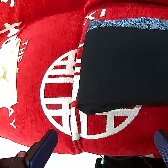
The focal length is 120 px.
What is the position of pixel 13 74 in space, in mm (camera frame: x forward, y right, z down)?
(369, -263, -41)

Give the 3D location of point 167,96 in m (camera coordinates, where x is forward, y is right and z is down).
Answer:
(0.162, 0.144, 0.018)

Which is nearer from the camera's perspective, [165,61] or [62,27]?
[165,61]

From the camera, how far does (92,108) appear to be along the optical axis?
207 mm

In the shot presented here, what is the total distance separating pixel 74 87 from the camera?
301 millimetres

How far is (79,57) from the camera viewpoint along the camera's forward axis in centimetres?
33.3

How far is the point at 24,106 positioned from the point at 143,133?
342 millimetres

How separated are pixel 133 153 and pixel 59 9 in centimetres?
55.9

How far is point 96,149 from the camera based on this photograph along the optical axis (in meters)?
0.27

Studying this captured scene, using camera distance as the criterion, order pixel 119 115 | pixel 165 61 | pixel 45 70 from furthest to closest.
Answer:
pixel 45 70, pixel 119 115, pixel 165 61

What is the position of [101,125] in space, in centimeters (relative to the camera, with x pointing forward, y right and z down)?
(25.5, 3.9, 9.7)

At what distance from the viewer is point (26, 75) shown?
1.141 feet

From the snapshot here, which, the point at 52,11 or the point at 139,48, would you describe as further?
the point at 52,11

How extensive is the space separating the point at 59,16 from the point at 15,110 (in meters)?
0.39

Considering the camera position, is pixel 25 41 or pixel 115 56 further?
pixel 25 41

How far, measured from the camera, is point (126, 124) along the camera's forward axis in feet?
0.77

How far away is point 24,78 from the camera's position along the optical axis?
13.67 inches

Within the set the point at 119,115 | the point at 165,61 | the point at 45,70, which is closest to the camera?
the point at 165,61

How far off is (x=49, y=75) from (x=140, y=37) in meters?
0.25

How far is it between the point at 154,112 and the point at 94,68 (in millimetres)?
162

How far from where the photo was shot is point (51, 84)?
31.8 cm

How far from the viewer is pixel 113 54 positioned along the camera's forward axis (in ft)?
0.68

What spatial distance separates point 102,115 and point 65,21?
36.3cm
